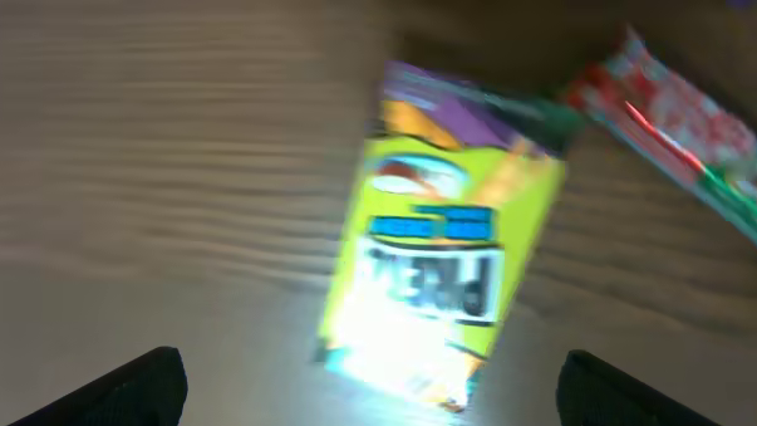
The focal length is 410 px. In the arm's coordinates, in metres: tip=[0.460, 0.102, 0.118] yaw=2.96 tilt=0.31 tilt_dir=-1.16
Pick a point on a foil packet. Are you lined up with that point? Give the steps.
Foil packet: pixel (697, 140)
Where the gripper would land: (403, 262)
Error right in the image ≈ 0.116 m
Error up in the image ≈ 0.055 m
Image right, in the arm's axes = (cos(yaw), sin(yaw)) = (cos(2.96), sin(2.96)) = (-0.984, 0.181)
Image up, in the arm's axes = (-sin(yaw), cos(yaw)) = (-0.181, -0.984)
Move = error right × image right + error up × image up = 0.116 × (-0.984, 0.181) + 0.055 × (-0.181, -0.984) = (-0.124, -0.033) m
New position = tip + move = (0.460, 0.102) + (-0.124, -0.033) = (0.336, 0.069) m
Distance to move = √((-0.124)² + (-0.033)²) = 0.128 m
Lined up (within 0.02 m)? 0.128 ≥ 0.02, so no
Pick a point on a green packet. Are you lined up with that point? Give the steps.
Green packet: pixel (460, 176)
Where the gripper would land: (403, 262)
Error right in the image ≈ 0.023 m
Error up in the image ≈ 0.039 m
Image right, in the arm's axes = (cos(yaw), sin(yaw)) = (cos(2.96), sin(2.96)) = (-0.984, 0.181)
Image up, in the arm's axes = (-sin(yaw), cos(yaw)) = (-0.181, -0.984)
Move = error right × image right + error up × image up = 0.023 × (-0.984, 0.181) + 0.039 × (-0.181, -0.984) = (-0.030, -0.034) m
New position = tip + move = (0.460, 0.102) + (-0.030, -0.034) = (0.430, 0.068) m
Distance to move = √((-0.030)² + (-0.034)²) = 0.045 m
Lined up (within 0.02 m)? 0.045 ≥ 0.02, so no
